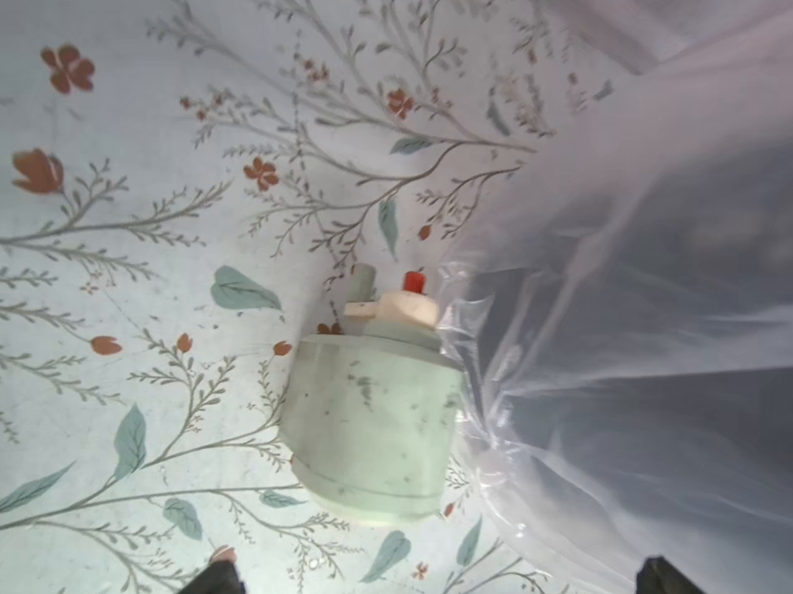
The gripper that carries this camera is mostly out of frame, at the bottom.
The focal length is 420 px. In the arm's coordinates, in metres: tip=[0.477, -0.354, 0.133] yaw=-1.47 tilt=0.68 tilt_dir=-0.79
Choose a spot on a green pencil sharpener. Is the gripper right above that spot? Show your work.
Green pencil sharpener: at (372, 421)
Where the gripper would land: (367, 497)
Gap right in the image ≈ 0.004 m
Gap up in the image ≈ 0.023 m
Image right, in the arm's axes = (cos(yaw), sin(yaw)) = (cos(-1.47), sin(-1.47)) = (0.101, -0.995)
Image up, in the arm's axes = (-sin(yaw), cos(yaw)) = (0.995, 0.101)
Move = gap right × image right + gap up × image up = 0.004 × (0.101, -0.995) + 0.023 × (0.995, 0.101) = (0.023, -0.002) m
Target = tip + move = (0.477, -0.354) + (0.023, -0.002) = (0.500, -0.356) m
Length of the move = √(0.023² + (-0.002)²) = 0.023 m
Lined up (within 0.02 m)? 0.023 ≥ 0.02, so no
